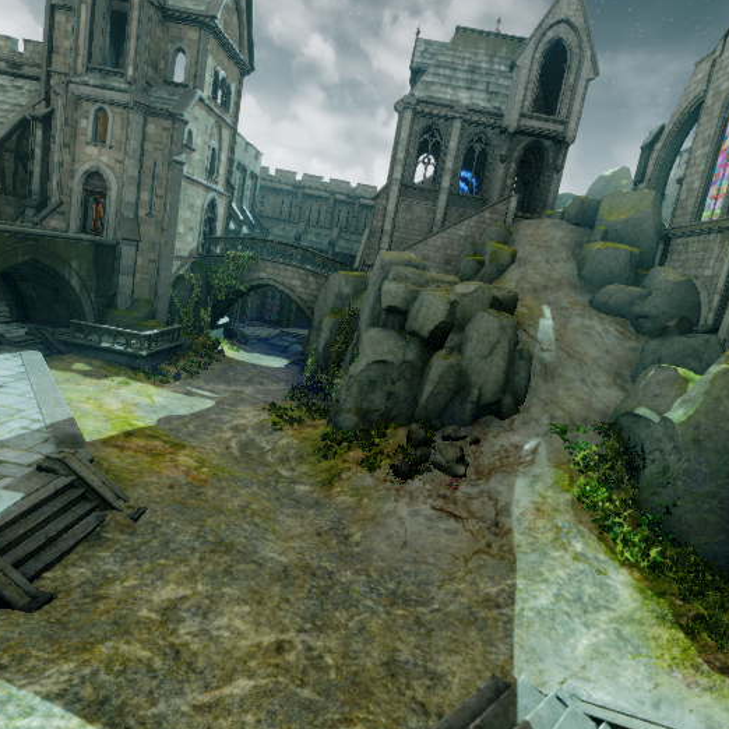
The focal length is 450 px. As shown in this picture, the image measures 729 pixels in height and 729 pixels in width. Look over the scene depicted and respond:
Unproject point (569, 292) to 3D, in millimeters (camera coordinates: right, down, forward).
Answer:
(10118, -3602, 21470)

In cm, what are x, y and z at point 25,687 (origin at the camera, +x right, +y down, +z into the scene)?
(-462, 439, 658)

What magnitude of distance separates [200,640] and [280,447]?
962 cm

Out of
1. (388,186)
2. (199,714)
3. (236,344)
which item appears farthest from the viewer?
(236,344)

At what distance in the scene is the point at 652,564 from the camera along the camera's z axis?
439 inches

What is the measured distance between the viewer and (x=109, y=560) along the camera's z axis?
9.68 m

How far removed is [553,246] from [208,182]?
21.6 metres

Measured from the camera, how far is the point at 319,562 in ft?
36.3

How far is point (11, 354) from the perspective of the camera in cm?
1875

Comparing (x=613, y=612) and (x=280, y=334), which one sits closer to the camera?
(x=613, y=612)

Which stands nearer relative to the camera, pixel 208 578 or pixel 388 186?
pixel 208 578

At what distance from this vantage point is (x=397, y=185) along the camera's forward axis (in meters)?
29.5

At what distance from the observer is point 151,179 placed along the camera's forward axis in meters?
25.1

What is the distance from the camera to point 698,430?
11977 mm

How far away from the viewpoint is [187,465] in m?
14.2

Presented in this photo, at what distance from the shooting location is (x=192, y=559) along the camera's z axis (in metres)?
10.1

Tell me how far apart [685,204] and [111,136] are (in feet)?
101

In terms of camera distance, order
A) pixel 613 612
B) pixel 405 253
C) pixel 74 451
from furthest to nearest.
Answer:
pixel 405 253 → pixel 74 451 → pixel 613 612

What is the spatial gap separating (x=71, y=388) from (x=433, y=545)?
1578cm

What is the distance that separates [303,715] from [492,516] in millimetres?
7338

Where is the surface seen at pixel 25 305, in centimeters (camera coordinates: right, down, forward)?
(-1750, -317, 2378)

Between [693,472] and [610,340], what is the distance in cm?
834
